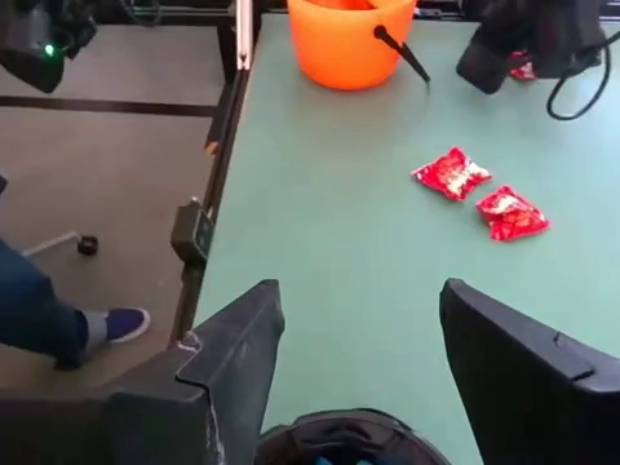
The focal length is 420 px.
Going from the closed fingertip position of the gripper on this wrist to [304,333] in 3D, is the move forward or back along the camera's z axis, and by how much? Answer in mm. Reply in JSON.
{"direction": "forward", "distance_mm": 318}

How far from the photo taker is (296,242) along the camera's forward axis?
0.485 m

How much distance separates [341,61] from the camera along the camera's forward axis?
55.3 cm

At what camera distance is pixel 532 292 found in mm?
437

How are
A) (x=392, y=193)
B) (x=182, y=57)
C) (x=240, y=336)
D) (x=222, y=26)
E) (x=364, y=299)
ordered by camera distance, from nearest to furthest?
1. (x=240, y=336)
2. (x=364, y=299)
3. (x=392, y=193)
4. (x=222, y=26)
5. (x=182, y=57)

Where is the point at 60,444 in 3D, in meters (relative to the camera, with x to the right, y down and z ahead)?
(-0.021, 0.018, 0.035)

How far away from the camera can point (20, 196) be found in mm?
1635

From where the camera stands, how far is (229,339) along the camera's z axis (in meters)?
0.072

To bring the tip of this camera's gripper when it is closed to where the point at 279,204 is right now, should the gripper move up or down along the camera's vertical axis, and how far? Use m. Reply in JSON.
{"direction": "up", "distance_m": 0.052}

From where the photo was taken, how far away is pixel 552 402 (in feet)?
0.202

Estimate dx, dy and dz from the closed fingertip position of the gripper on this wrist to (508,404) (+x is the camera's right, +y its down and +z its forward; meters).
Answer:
(0.020, 0.012, -0.035)

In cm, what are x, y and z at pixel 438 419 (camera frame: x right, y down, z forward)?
(11.8, 17.1, 37.7)

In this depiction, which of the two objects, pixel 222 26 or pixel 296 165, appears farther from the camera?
pixel 222 26

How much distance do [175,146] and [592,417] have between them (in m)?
1.818

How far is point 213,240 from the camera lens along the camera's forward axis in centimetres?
49.0

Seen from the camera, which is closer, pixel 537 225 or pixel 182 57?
pixel 537 225

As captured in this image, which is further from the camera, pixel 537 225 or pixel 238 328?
pixel 537 225

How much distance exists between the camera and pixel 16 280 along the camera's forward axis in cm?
86.1

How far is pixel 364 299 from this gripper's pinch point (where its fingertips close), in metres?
0.342

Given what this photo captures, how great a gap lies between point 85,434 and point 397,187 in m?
0.504

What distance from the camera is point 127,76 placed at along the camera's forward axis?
6.508ft

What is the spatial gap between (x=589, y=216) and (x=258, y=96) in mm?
466

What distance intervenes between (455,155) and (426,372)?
0.906ft

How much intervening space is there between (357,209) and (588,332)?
277 millimetres

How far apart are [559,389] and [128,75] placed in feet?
7.390

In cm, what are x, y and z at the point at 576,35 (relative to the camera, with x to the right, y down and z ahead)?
(27.1, -20.0, 40.9)

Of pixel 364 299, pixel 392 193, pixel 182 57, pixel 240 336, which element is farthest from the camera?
pixel 182 57
